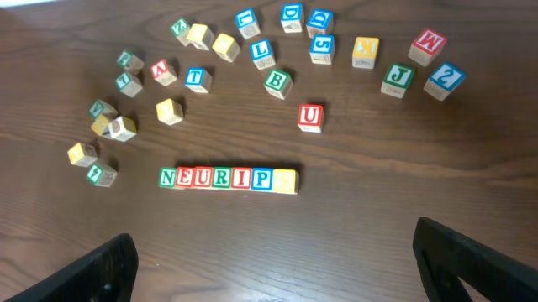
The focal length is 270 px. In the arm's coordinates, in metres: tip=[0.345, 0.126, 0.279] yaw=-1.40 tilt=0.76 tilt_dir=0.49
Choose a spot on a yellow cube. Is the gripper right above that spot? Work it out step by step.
Yellow cube: at (284, 176)
Going straight down, the gripper lands at: (329, 236)
Error right in the image ≈ -0.052 m
Error up in the image ≈ 0.076 m
Image right, in the arm's axes = (cos(yaw), sin(yaw)) = (cos(-1.40), sin(-1.40)) = (0.170, -0.985)
Image up, in the arm's axes = (-sin(yaw), cos(yaw)) = (0.985, 0.170)
Move = error right * image right + error up * image up = -0.052 * (0.170, -0.985) + 0.076 * (0.985, 0.170) = (0.066, 0.064) m
Goal = tip + move = (0.345, 0.126) + (0.066, 0.064) = (0.411, 0.190) m
Distance to move = sqrt(0.066^2 + 0.064^2) = 0.092 m
Lined up (within 0.02 m)? 0.092 >= 0.02, so no
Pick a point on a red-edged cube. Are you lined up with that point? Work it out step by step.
Red-edged cube: at (311, 111)
Going straight down, the gripper lands at: (329, 236)
Error right in the image ≈ -0.012 m
Error up in the image ≈ 0.162 m
Image right, in the arm's axes = (cos(yaw), sin(yaw)) = (cos(-1.40), sin(-1.40)) = (0.170, -0.985)
Image up, in the arm's axes = (-sin(yaw), cos(yaw)) = (0.985, 0.170)
Move = error right * image right + error up * image up = -0.012 * (0.170, -0.985) + 0.162 * (0.985, 0.170) = (0.158, 0.039) m
Goal = tip + move = (0.345, 0.126) + (0.158, 0.039) = (0.503, 0.165) m
Distance to move = sqrt(0.158^2 + 0.039^2) = 0.163 m
Lined up (within 0.02 m)? 0.163 >= 0.02, so no
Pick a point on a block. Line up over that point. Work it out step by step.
Block: at (429, 44)
Going straight down, the gripper lands at: (329, 236)
Error right in the image ≈ 0.142 m
Error up in the image ≈ 0.234 m
Image right, in the arm's axes = (cos(yaw), sin(yaw)) = (cos(-1.40), sin(-1.40)) = (0.170, -0.985)
Image up, in the arm's axes = (-sin(yaw), cos(yaw)) = (0.985, 0.170)
Move = error right * image right + error up * image up = 0.142 * (0.170, -0.985) + 0.234 * (0.985, 0.170) = (0.255, -0.100) m
Goal = tip + move = (0.345, 0.126) + (0.255, -0.100) = (0.600, 0.026) m
Distance to move = sqrt(0.255^2 + (-0.100)^2) = 0.274 m
Already lined up (within 0.02 m)? 0.274 >= 0.02, so no
